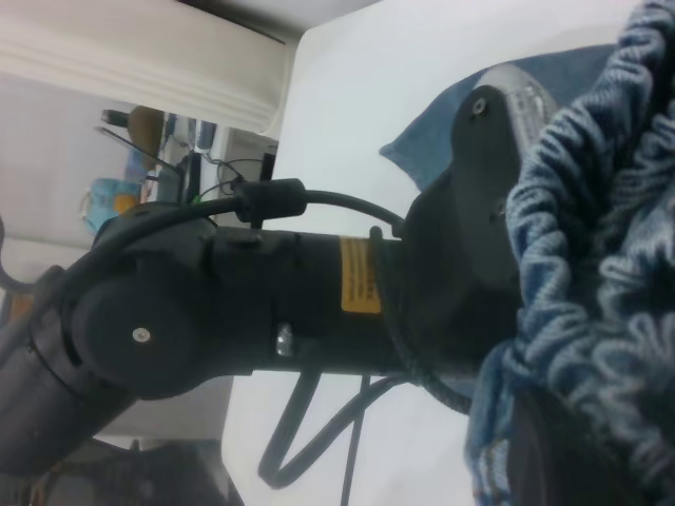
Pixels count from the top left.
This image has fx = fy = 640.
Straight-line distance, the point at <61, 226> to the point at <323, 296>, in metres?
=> approx 2.86 metres
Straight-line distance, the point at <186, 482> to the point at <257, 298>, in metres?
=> approx 2.53 metres
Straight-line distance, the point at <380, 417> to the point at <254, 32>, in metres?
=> approx 0.63 metres
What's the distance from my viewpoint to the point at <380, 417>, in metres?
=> That's 0.51 metres.
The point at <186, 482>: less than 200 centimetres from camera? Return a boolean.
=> false
